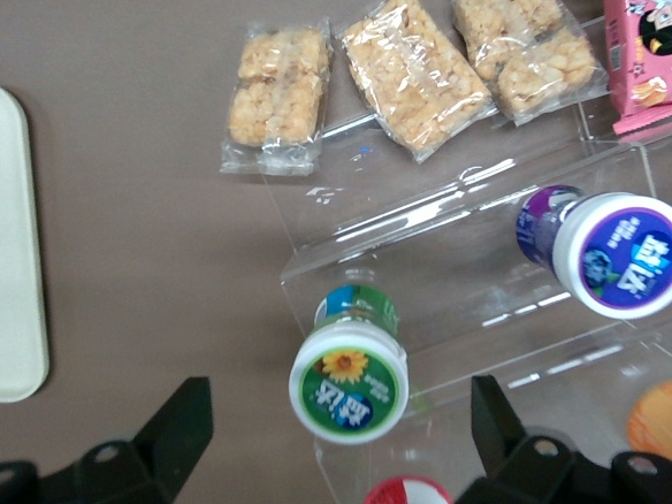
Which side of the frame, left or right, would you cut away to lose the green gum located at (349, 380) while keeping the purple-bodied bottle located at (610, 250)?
left
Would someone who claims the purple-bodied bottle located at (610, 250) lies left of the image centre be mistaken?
yes
